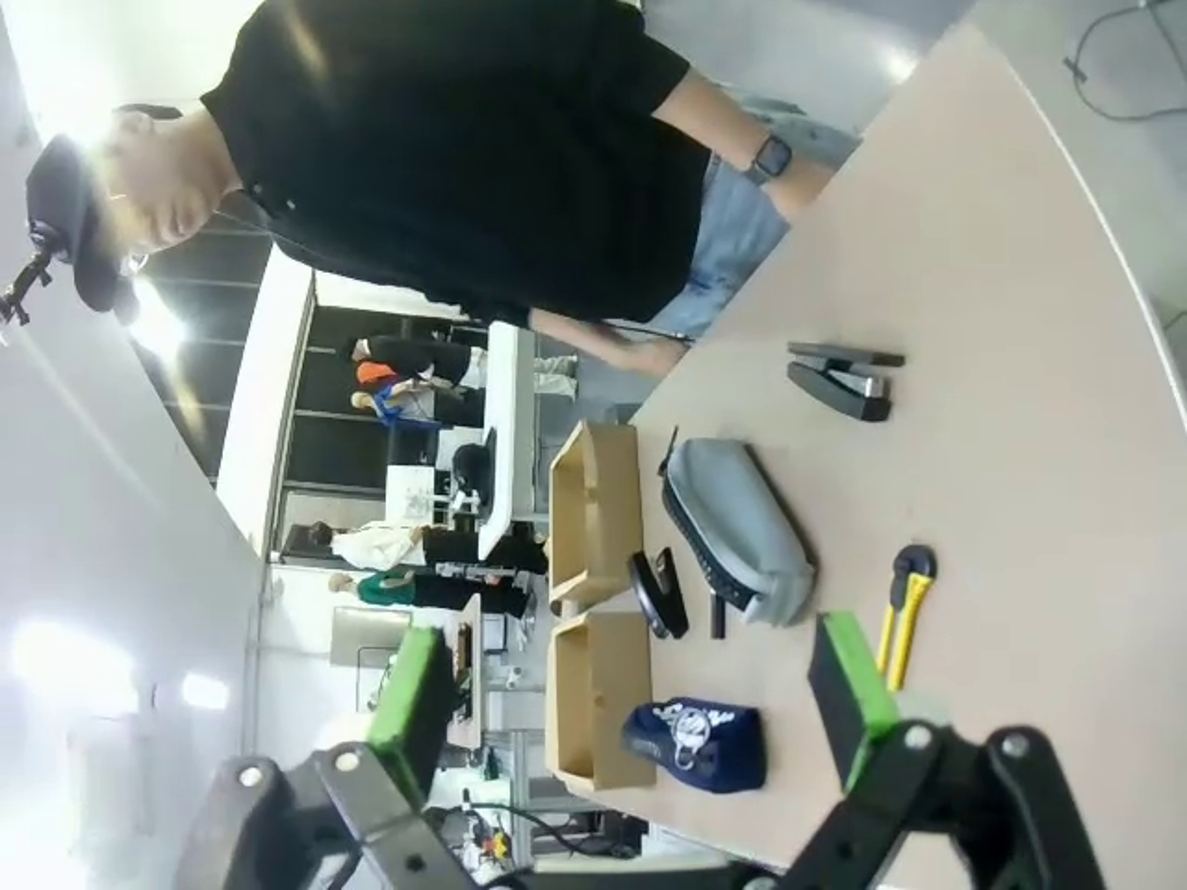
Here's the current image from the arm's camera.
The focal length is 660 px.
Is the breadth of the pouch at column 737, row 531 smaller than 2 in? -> Nope
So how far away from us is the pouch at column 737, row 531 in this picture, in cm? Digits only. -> 57
